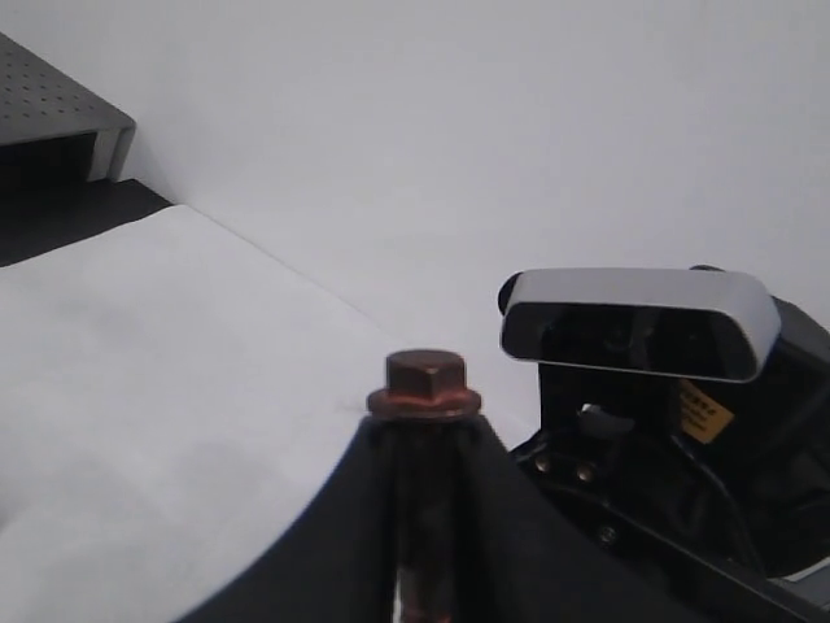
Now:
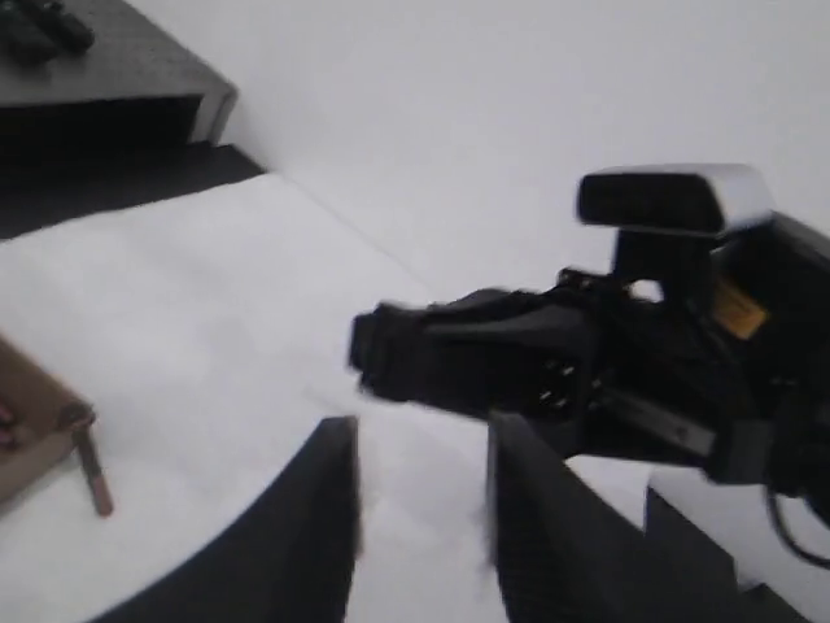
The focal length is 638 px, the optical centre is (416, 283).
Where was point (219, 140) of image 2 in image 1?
[120, 175]
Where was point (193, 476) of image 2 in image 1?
[118, 530]
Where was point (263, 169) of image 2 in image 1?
[169, 201]
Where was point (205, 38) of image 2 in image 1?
[95, 73]
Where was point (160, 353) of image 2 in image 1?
[72, 406]
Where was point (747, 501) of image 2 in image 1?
hidden
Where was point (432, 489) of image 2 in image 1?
hidden
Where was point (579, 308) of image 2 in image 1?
moved
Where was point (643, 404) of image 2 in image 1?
moved
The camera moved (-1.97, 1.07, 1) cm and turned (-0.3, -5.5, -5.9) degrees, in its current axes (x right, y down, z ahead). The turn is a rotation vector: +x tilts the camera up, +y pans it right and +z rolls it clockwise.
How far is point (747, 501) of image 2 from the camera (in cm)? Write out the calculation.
Same point in image 1: hidden, so can't triangulate
Depth by eye ≈ 72.6 cm
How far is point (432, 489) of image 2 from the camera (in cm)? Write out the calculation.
Same point in image 1: hidden, so can't triangulate
Depth by eye ≈ 54.2 cm
